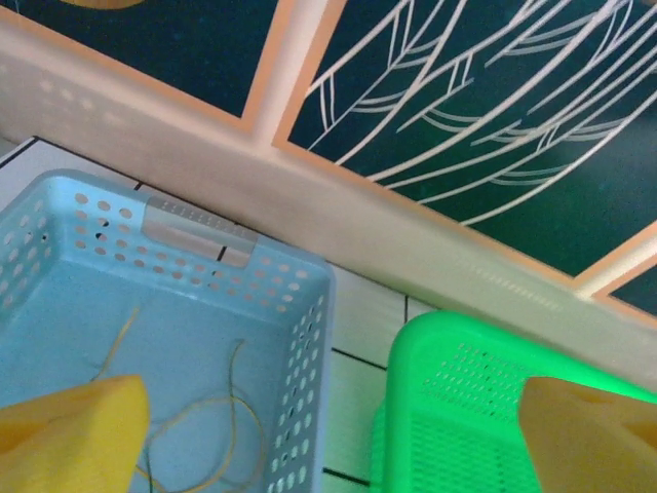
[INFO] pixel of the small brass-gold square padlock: not found
[INFO] blue basket pixel: x=62, y=236
